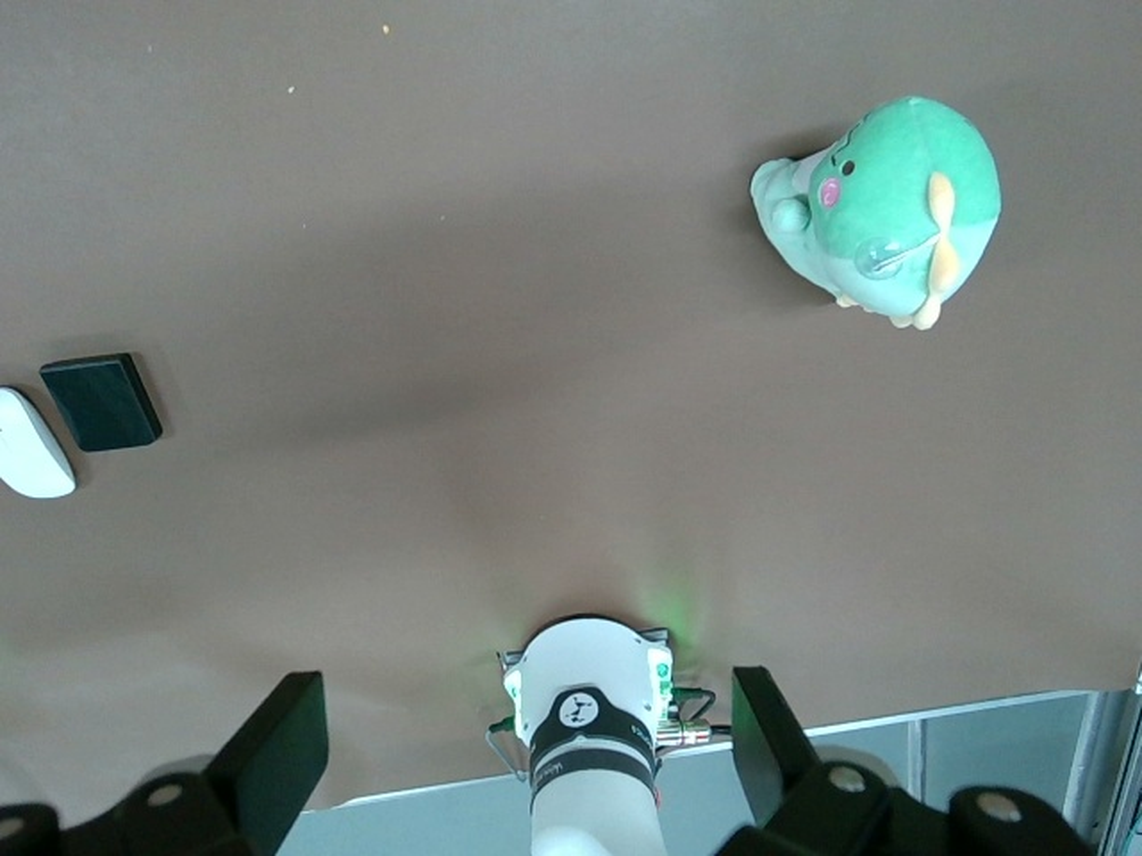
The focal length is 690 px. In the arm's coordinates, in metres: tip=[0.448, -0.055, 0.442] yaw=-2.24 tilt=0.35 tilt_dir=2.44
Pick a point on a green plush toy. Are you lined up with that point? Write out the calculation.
Green plush toy: at (882, 218)
Spot straight below the gripper: (561, 257)
Error right in the picture ≈ 0.183 m
Error up in the picture ≈ 0.059 m
Picture right, in the arm's axes = (cos(yaw), sin(yaw)) = (cos(-2.24), sin(-2.24)) = (-0.620, -0.784)
Picture up, in the arm's axes = (-sin(yaw), cos(yaw)) = (0.784, -0.620)
Move = error right × picture right + error up × picture up = 0.183 × (-0.620, -0.784) + 0.059 × (0.784, -0.620) = (-0.067, -0.180) m
Goal = tip + move = (0.448, -0.055) + (-0.067, -0.180) = (0.381, -0.235) m
Distance to move = √((-0.067)² + (-0.180)²) = 0.192 m
Lined up (within 0.02 m)? 0.192 ≥ 0.02, so no
